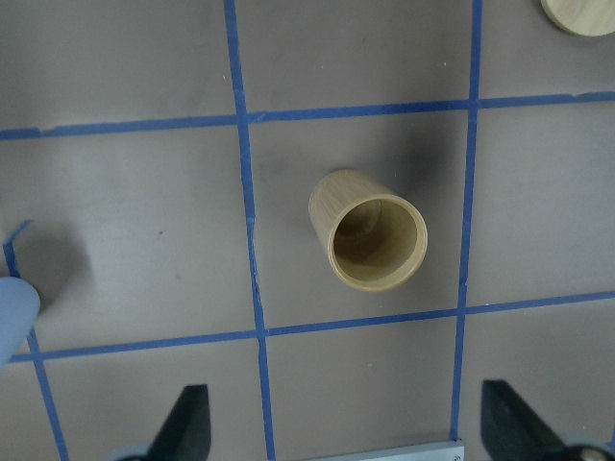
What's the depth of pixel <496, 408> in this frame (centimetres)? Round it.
I'd say 13 cm.

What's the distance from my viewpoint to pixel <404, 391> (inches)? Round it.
I'd say 22 in.

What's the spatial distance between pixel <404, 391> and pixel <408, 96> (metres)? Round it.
I'd say 0.36 m.

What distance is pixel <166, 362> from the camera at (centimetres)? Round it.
Looks like 51 cm.

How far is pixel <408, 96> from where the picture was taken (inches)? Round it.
Maybe 18 in.

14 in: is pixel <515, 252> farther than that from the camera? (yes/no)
Yes.

